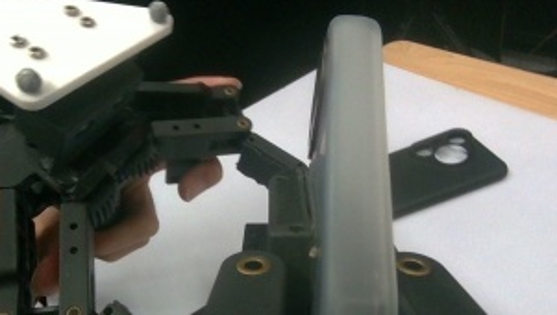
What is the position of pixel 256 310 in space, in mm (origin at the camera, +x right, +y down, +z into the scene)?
(-3, 24, 61)

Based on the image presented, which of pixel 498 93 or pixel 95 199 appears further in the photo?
pixel 498 93

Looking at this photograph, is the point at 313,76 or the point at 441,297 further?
the point at 313,76

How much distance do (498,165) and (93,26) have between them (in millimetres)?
339

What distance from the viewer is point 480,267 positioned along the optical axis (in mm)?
294

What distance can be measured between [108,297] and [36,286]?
22.4cm

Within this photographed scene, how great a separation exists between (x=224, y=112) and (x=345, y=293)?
6.45 inches

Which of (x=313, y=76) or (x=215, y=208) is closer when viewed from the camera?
(x=215, y=208)

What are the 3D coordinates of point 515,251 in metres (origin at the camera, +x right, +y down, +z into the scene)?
(0.176, 0.070, 0.298)

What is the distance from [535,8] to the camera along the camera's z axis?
133.0cm

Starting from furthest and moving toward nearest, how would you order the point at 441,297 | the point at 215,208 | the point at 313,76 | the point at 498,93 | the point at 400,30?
the point at 400,30 > the point at 313,76 > the point at 498,93 > the point at 215,208 > the point at 441,297

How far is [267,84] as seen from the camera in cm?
131.7

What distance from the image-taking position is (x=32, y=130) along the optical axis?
6.10 inches

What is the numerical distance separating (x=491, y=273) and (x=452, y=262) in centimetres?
2.7

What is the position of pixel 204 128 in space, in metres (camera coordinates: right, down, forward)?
(-0.036, -0.014, 0.194)

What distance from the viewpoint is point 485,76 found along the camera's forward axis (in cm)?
51.8

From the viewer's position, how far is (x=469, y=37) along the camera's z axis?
148.7 centimetres

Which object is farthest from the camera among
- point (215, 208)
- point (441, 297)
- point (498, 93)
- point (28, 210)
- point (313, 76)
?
point (313, 76)

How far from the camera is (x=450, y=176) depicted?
14.18 inches

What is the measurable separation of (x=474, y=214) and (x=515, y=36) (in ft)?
4.390

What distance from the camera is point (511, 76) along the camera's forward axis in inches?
19.87

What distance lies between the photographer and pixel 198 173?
204 millimetres

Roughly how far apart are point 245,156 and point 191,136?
30 mm
